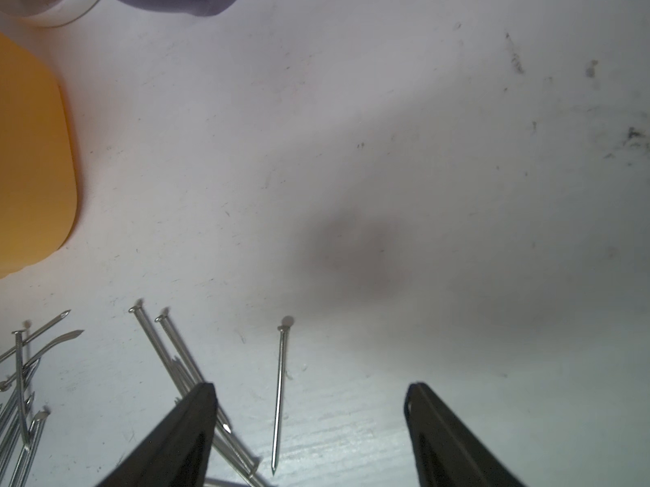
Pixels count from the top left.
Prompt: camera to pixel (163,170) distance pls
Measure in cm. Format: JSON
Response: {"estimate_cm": 17.3}

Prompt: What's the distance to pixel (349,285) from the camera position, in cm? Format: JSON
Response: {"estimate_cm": 15.1}

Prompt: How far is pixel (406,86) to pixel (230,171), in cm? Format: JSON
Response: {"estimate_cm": 11.1}

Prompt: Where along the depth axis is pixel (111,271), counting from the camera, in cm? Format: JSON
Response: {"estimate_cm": 17.5}

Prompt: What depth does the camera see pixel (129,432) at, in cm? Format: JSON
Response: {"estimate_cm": 16.6}

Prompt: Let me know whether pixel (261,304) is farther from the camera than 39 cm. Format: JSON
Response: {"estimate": false}

